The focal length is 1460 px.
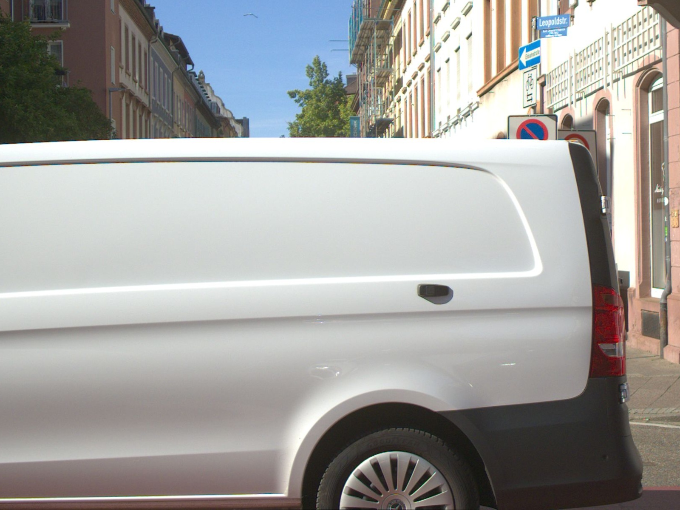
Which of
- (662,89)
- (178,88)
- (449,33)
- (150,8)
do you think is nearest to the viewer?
(662,89)

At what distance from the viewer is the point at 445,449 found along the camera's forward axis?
5.86 meters

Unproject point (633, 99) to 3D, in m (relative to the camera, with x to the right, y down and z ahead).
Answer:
(4.00, -2.10, 19.80)

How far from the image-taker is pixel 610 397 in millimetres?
5827

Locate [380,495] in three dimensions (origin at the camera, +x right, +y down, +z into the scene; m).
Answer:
(0.17, 0.98, 5.97)

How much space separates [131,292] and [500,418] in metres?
1.62

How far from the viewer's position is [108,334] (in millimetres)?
6047

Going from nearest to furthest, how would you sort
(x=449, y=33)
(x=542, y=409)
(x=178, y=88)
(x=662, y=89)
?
(x=542, y=409) → (x=662, y=89) → (x=449, y=33) → (x=178, y=88)

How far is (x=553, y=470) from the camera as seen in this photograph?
6058 mm

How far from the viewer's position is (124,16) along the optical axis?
55793 millimetres

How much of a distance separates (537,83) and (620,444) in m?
22.7

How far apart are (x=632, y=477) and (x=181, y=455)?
6.03ft

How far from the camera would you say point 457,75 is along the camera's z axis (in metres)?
42.9

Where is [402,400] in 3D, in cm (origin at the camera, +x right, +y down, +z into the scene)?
(25, 58, 589)

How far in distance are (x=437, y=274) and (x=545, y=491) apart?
97 centimetres

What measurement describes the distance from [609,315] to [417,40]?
53314mm

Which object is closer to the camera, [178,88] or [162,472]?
[162,472]

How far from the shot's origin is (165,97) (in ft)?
236

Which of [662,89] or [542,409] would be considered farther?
[662,89]

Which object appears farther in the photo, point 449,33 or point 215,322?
point 449,33

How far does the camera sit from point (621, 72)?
19934 mm

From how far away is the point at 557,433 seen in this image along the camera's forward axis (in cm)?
578

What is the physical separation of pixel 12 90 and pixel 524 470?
24.3 m
